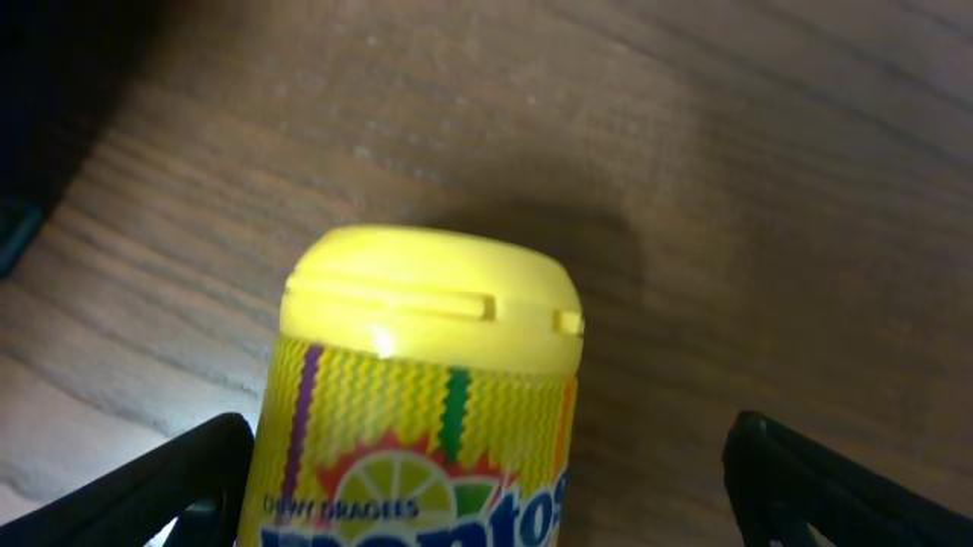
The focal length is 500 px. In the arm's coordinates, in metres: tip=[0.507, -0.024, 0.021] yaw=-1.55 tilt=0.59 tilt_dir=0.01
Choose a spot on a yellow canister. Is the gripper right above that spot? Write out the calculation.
Yellow canister: at (411, 453)
Where the gripper would land: (481, 452)
Error right in the picture ≈ -0.009 m
Error up in the picture ≈ 0.005 m
Picture right, in the arm's axes = (cos(yaw), sin(yaw)) = (cos(-1.55), sin(-1.55)) = (0.021, -1.000)
Picture up, in the arm's axes = (-sin(yaw), cos(yaw)) = (1.000, 0.021)
Move = error right * picture right + error up * picture up = -0.009 * (0.021, -1.000) + 0.005 * (1.000, 0.021) = (0.005, 0.009) m
New position = tip + move = (0.507, -0.024) + (0.005, 0.009) = (0.512, -0.015) m
Distance to move = sqrt(0.005^2 + 0.009^2) = 0.010 m
Lined up (within 0.02 m)? 0.010 < 0.02, so yes
